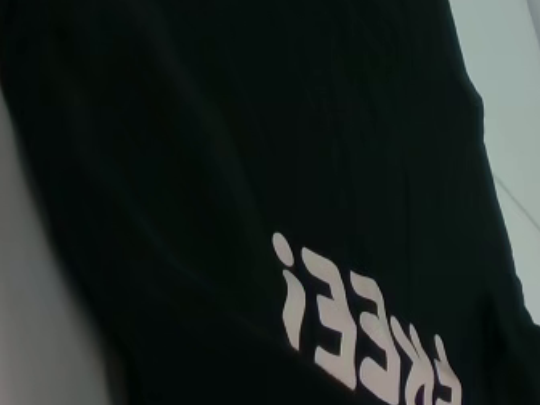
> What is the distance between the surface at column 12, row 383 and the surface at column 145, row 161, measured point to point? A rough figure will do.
Looks like 0.08 meters.
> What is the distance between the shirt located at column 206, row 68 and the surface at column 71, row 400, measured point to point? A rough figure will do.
Looks like 0.15 meters.
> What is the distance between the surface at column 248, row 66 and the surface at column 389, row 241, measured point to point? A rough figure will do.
Looks like 0.12 meters.
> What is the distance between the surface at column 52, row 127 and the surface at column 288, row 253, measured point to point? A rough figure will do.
Looks like 0.13 meters.
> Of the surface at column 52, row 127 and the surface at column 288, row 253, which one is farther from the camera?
The surface at column 288, row 253.
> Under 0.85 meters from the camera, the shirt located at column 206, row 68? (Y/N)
Y.
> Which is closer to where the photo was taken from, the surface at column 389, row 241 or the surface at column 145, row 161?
Should be the surface at column 145, row 161.
